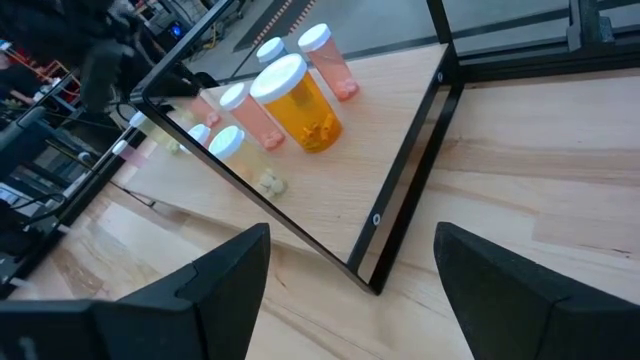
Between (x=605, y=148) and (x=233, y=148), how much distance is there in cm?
22.3

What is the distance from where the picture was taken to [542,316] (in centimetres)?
6.1

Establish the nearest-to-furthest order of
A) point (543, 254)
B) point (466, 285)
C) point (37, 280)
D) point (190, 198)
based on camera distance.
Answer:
point (466, 285), point (543, 254), point (190, 198), point (37, 280)

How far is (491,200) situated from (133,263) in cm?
35.9

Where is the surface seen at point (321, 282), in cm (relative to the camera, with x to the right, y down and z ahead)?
(0.2, 7.7, 24.7)

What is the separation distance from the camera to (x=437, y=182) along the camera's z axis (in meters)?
0.242

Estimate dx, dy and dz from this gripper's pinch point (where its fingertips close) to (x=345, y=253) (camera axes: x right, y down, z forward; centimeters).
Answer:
(0.3, 1.8, 5.5)

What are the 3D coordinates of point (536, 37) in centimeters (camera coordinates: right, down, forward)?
(16.7, -10.8, 24.9)

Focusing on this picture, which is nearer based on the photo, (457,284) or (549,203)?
(457,284)

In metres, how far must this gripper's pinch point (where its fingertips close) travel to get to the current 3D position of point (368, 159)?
0.102

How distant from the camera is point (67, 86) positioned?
1749mm

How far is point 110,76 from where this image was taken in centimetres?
30.1

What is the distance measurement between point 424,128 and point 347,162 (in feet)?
0.294

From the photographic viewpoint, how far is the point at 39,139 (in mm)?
734

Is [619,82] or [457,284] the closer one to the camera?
[457,284]

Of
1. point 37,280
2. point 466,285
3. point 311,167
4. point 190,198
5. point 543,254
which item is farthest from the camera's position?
point 37,280

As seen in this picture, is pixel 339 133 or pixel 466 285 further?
pixel 339 133

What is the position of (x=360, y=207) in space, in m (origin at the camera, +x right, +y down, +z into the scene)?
(0.023, 0.015, 0.180)

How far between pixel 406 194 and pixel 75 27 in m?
0.347

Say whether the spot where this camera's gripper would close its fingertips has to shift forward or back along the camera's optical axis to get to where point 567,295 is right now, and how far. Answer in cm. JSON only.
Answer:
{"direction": "back", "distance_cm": 4.9}

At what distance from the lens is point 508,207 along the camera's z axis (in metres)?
0.204

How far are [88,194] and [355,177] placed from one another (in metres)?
0.511

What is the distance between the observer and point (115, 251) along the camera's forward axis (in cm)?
39.7

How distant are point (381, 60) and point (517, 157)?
126 millimetres

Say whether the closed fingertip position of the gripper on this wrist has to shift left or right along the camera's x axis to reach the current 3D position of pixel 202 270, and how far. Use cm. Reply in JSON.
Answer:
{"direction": "left", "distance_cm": 3.6}

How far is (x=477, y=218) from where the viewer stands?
21.0cm

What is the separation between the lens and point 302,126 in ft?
0.735
